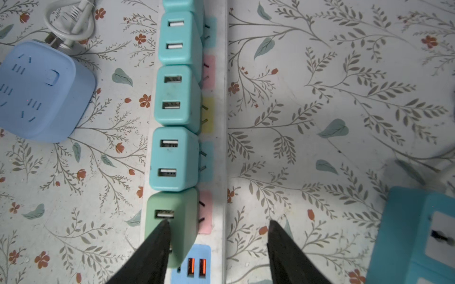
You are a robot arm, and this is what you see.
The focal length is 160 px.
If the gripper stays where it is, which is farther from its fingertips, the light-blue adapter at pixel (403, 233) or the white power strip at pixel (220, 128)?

The light-blue adapter.

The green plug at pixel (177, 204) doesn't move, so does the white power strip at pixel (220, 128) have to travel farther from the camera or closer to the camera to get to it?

Closer.

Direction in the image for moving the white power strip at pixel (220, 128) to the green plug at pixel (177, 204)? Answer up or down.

Down.

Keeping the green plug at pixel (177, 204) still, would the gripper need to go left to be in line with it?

Yes.

